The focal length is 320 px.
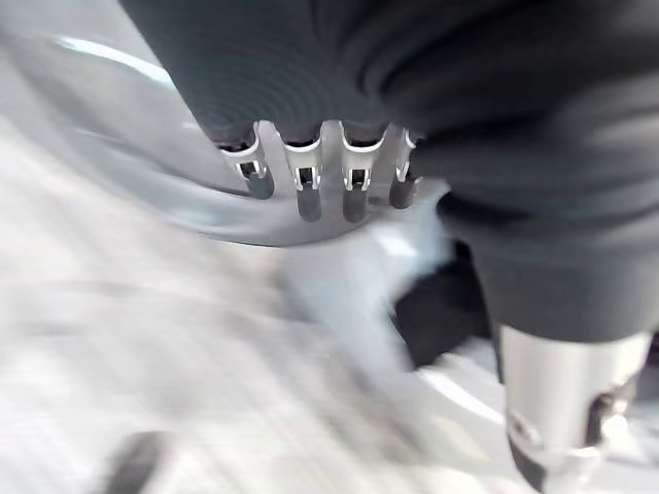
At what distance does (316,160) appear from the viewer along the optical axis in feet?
0.416

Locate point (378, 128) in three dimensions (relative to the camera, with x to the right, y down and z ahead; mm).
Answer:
(12, -39, 91)

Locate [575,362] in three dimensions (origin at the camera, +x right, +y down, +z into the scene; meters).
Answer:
(0.047, 0.020, 0.064)

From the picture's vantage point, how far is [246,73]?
2.38 inches

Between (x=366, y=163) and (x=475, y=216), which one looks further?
(x=366, y=163)

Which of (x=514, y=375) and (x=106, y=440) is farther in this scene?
(x=106, y=440)

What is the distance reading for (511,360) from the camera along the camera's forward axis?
76mm

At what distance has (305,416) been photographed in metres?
0.533

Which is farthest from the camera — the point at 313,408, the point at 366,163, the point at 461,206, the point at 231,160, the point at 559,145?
the point at 313,408

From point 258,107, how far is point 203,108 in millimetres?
13

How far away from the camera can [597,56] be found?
3.6 cm

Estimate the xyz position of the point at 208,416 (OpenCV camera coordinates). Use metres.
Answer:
(-0.188, 0.223, 0.472)

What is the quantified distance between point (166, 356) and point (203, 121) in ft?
1.593

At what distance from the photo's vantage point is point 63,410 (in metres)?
0.402

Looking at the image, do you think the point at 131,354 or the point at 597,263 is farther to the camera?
the point at 131,354

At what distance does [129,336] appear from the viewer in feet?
1.525

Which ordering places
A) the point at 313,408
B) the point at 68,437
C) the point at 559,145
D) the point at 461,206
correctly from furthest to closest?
the point at 313,408 → the point at 68,437 → the point at 461,206 → the point at 559,145

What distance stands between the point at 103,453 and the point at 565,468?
0.514m

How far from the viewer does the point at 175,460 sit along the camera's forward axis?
43.4 centimetres

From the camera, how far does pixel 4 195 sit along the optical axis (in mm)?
456

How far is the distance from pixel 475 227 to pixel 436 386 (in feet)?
1.513

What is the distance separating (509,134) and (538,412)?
0.067 meters

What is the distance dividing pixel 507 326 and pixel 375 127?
6.0cm
